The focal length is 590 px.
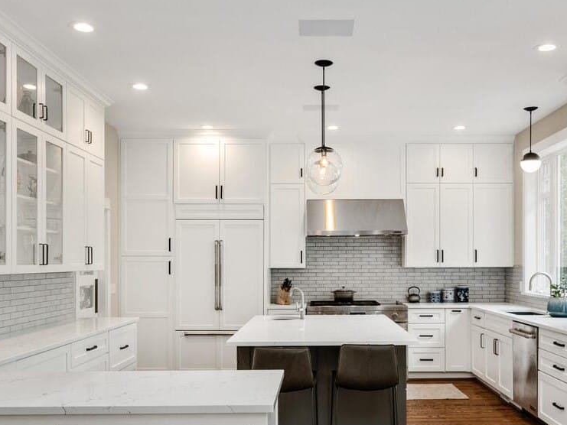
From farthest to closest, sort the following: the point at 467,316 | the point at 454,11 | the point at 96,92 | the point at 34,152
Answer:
1. the point at 467,316
2. the point at 96,92
3. the point at 34,152
4. the point at 454,11

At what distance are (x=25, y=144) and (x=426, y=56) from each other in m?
2.74

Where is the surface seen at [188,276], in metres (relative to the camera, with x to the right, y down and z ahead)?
(-1.02, 0.71, 6.45)

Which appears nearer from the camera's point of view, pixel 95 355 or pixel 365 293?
pixel 95 355

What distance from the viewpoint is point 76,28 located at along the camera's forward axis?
3.88 m

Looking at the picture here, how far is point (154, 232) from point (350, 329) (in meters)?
3.07

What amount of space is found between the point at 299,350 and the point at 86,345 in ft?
5.19

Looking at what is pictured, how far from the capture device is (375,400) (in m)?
4.07

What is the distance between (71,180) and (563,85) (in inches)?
158

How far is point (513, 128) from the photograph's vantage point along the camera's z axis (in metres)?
6.37

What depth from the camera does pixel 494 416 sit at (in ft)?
16.3

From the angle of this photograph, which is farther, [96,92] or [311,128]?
[311,128]

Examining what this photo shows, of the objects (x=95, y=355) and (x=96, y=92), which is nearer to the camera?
(x=95, y=355)

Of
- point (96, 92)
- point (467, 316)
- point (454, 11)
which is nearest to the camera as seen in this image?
point (454, 11)

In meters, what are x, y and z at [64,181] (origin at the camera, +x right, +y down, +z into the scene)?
(-1.61, -0.21, 4.53)

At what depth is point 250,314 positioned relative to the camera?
637cm

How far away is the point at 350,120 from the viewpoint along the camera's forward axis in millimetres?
6089

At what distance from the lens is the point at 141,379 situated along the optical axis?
2408 millimetres

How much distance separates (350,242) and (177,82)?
309 centimetres

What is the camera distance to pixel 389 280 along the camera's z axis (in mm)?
7072

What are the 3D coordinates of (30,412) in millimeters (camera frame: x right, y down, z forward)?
(-867, 692, 2038)

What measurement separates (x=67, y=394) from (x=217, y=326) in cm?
421

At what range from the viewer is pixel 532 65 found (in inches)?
171
